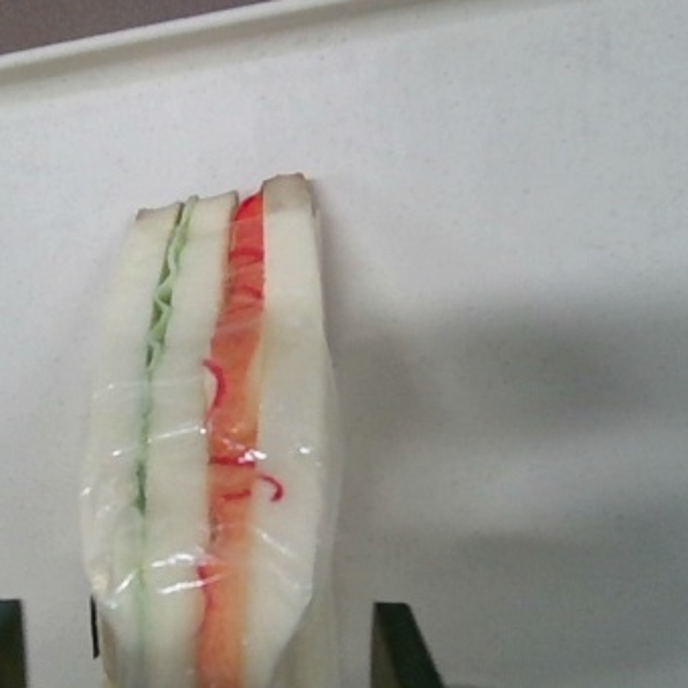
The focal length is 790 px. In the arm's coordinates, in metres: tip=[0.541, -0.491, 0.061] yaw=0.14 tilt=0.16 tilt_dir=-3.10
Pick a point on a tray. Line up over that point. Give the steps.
Tray: at (604, 164)
Where the gripper would land: (202, 628)
Error right in the picture ≈ 0.089 m
Error up in the picture ≈ 0.097 m
Picture right, in the arm's axes = (cos(yaw), sin(yaw)) = (cos(0.14), sin(0.14)) = (0.990, 0.140)
Picture up, in the arm's axes = (-sin(yaw), cos(yaw)) = (-0.140, 0.990)
Move = error right × picture right + error up × picture up = 0.089 × (0.990, 0.140) + 0.097 × (-0.140, 0.990) = (0.075, 0.108) m
Goal = tip + move = (0.541, -0.491) + (0.075, 0.108) = (0.616, -0.383) m
Length of the move = √(0.075² + 0.108²) = 0.131 m
Lined up to begin with (within 0.02 m)? 0.131 ≥ 0.02, so no
